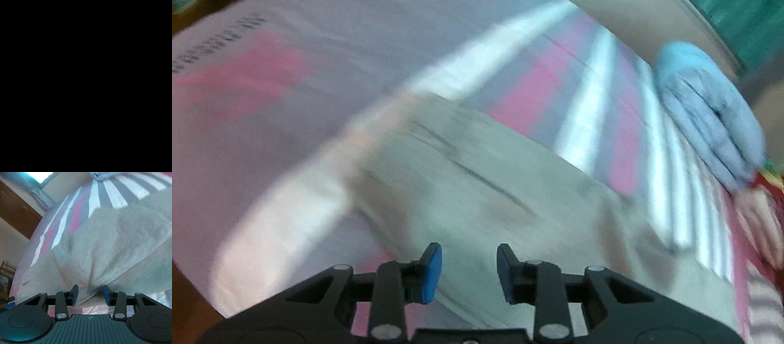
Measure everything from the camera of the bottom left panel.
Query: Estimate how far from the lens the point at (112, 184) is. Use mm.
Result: 421 mm
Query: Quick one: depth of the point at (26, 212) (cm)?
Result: 164 cm
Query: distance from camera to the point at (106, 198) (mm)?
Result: 359 mm
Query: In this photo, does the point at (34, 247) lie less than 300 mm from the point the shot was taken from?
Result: no
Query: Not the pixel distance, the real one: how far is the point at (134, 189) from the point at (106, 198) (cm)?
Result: 13 cm
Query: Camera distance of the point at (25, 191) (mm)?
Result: 1291 mm
